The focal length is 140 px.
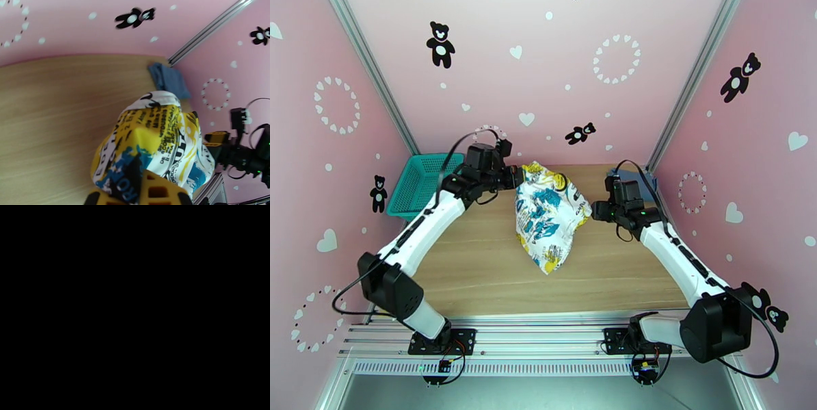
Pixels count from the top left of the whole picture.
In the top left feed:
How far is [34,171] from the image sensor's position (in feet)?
0.82

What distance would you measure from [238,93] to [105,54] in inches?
24.71

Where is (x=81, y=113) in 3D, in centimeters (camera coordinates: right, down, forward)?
(-15.9, 2.4, 38.5)

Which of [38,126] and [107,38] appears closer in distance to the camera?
[38,126]

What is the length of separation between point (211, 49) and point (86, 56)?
59.2cm

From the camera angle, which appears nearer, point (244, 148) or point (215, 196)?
point (244, 148)

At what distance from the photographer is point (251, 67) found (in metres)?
0.46

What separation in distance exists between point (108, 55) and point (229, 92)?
1.904 feet

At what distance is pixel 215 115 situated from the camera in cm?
65.9

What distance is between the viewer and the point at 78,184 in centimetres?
29.9

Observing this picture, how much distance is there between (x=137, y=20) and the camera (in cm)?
42.4

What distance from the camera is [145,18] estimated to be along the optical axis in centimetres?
42.6

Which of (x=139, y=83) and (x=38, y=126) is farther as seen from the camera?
(x=139, y=83)

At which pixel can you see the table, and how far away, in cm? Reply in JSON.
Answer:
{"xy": [50, 118], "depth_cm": 33.0}

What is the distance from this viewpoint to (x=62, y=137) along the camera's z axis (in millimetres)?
329

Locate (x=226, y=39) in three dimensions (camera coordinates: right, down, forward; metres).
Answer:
(0.440, -0.321, 0.524)

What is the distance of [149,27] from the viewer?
1.572 feet

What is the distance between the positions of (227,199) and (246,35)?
959 mm
